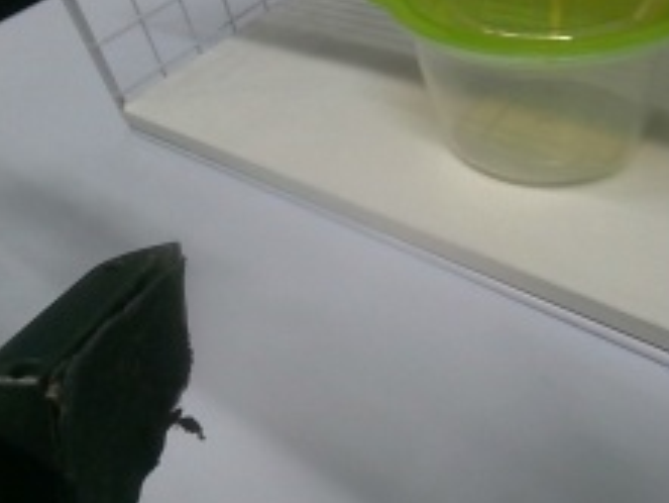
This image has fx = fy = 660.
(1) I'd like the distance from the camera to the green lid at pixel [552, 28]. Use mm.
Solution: 189 millimeters
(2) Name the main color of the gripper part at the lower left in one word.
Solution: Black
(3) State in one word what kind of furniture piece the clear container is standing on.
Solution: Shelf
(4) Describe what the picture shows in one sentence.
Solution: A clear plastic container with a green lid sits on a white shelf with wire grid sides, while a dark, worn gripper finger shows at the lower left.
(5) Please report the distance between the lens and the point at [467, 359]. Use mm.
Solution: 202 millimeters
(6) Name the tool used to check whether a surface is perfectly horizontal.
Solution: A spirit level
